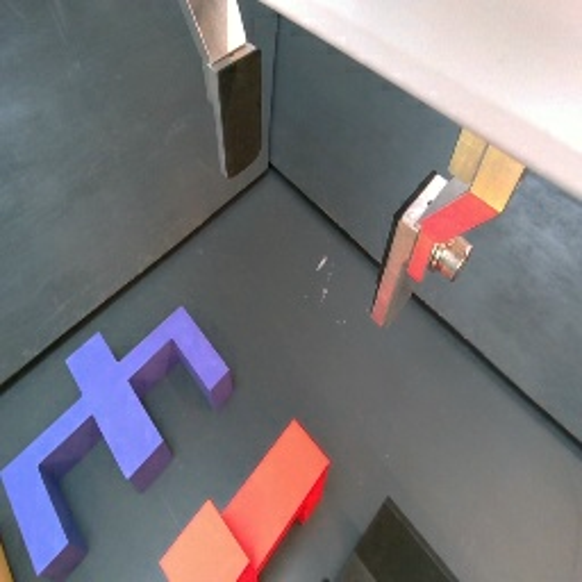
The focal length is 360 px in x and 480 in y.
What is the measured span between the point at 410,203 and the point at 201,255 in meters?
0.296

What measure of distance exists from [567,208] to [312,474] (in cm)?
26.2

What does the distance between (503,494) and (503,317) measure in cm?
11.0

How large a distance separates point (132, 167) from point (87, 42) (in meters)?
0.092

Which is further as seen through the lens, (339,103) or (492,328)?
(339,103)

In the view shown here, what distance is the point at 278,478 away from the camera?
0.699ft

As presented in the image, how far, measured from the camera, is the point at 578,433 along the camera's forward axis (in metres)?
0.283

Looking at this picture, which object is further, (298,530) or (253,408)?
(253,408)

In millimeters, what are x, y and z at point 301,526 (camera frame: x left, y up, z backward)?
(-13, -129, -262)

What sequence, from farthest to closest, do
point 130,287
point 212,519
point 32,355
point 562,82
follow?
point 130,287 → point 32,355 → point 212,519 → point 562,82

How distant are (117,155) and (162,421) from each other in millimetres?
199

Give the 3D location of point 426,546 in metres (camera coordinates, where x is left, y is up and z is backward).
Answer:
(-0.090, -0.120, -0.223)

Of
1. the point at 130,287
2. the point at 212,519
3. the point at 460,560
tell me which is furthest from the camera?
the point at 130,287

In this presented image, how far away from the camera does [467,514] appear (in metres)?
0.266

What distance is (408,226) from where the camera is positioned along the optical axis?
114 mm

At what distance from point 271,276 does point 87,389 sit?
7.22 inches

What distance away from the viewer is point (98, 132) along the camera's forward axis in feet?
1.110

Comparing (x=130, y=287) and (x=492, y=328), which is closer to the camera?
(x=492, y=328)

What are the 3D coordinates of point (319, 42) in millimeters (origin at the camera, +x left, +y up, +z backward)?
(-40, 216, -405)

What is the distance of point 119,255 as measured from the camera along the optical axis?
350 millimetres

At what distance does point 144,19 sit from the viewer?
14.02 inches

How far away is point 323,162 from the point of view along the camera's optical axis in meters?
0.403

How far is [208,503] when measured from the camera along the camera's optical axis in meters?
0.175
